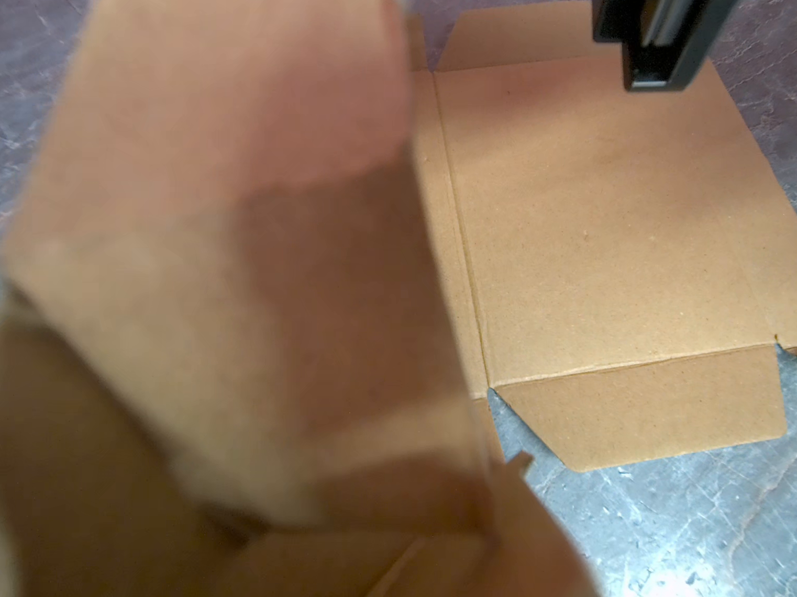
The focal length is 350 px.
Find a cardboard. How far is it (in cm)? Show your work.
Pixel: (631, 262)
Edges: (459, 18), (727, 445)
Apparent size = √((727 - 459)² + (445 - 18)²) = 504 px
Real size ≈ 28.2 cm
Depth = focal length · real size / apparent size = 350 · 28.2 / 504 = 19.6 cm
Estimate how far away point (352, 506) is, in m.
0.050
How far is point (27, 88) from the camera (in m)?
0.232
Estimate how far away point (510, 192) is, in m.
0.199
